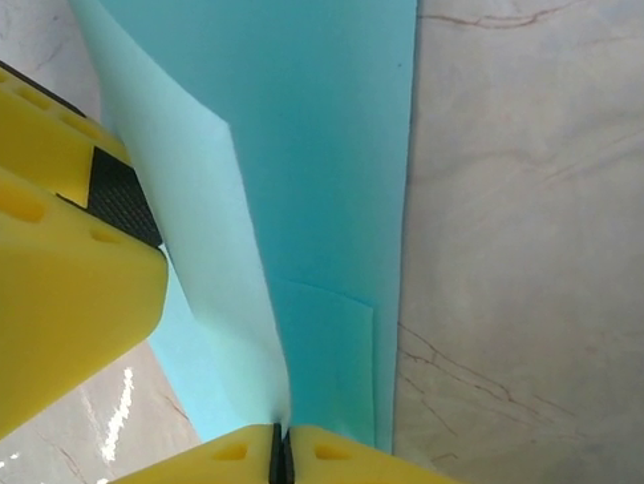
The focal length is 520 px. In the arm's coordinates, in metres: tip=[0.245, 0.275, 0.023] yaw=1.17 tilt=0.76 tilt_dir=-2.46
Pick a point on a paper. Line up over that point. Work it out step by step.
Paper: at (287, 32)
Where the gripper would land: (326, 424)
Gap right in the picture ≈ -0.007 m
Gap up in the picture ≈ 0.075 m
Picture right, in the arm's axes = (cos(yaw), sin(yaw)) = (cos(1.17), sin(1.17)) = (0.390, 0.921)
Picture up, in the arm's axes = (-sin(yaw), cos(yaw)) = (-0.921, 0.390)
Move = gap right × picture right + gap up × picture up = -0.007 × (0.390, 0.921) + 0.075 × (-0.921, 0.390) = (-0.072, 0.023) m
Goal = tip + move = (0.245, 0.275) + (-0.072, 0.023) = (0.173, 0.298) m
Distance to move = √((-0.072)² + 0.023²) = 0.076 m
Lined up to begin with (within 0.02 m)? 0.076 ≥ 0.02, so no
